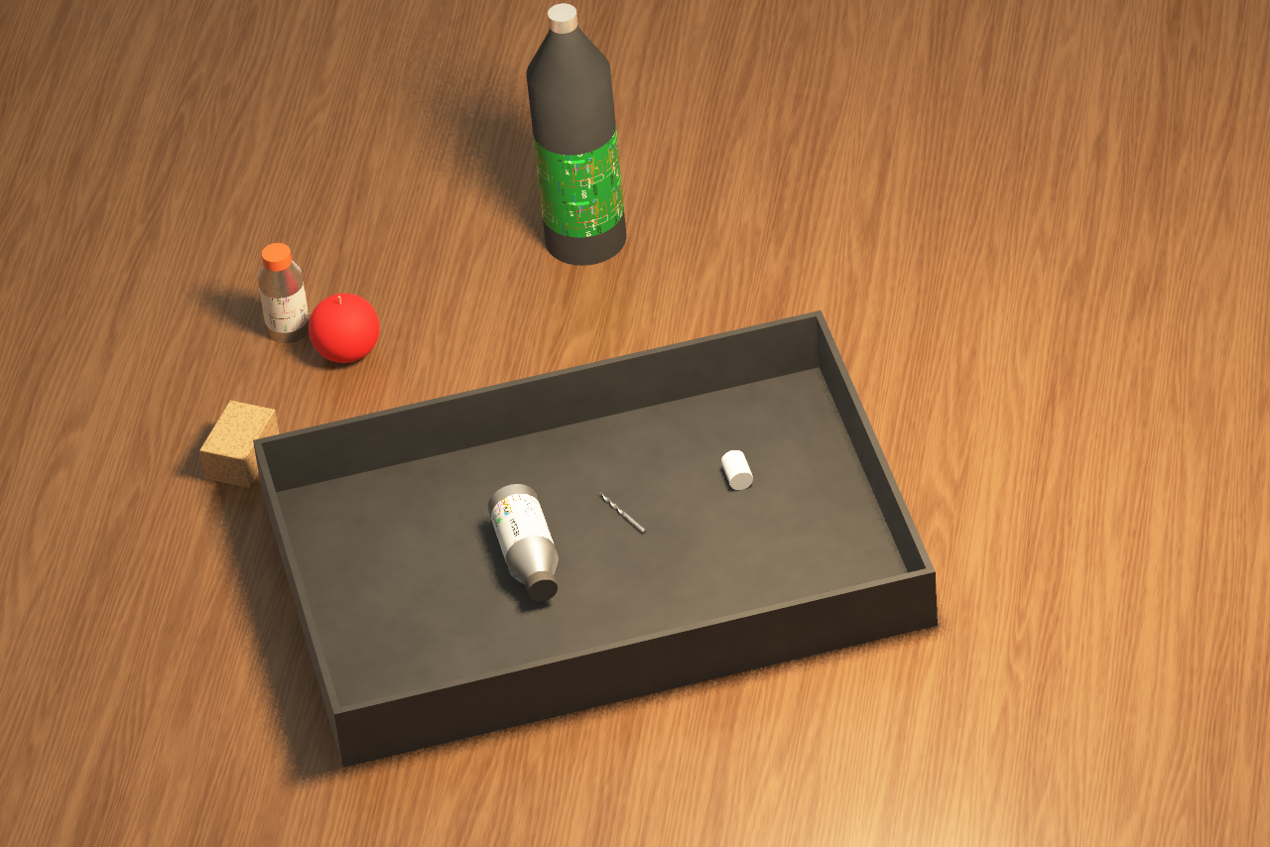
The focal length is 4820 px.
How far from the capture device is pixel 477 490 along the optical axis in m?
4.915

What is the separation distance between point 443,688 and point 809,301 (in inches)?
28.08

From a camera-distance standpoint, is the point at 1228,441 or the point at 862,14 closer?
the point at 1228,441

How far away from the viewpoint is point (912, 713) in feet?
15.261

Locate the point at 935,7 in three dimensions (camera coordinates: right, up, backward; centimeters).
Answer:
(33.9, 46.9, -543.5)

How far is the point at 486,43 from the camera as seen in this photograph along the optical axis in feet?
17.868

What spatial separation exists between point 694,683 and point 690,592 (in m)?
0.122

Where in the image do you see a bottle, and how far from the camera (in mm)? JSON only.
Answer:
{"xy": [575, 144], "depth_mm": 5043}

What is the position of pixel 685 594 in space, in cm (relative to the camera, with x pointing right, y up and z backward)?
(5.0, -17.0, -478.6)

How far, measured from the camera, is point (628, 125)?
17.465 ft

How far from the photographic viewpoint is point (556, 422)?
4.969 meters

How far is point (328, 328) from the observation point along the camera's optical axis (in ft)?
16.498

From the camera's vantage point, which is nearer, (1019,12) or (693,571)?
(693,571)

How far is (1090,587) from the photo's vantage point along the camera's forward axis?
4.757m

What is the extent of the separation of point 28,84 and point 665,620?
1150 millimetres

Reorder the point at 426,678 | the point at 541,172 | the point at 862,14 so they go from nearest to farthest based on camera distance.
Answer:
1. the point at 426,678
2. the point at 541,172
3. the point at 862,14

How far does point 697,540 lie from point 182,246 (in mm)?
744

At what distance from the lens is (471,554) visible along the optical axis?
15.906ft
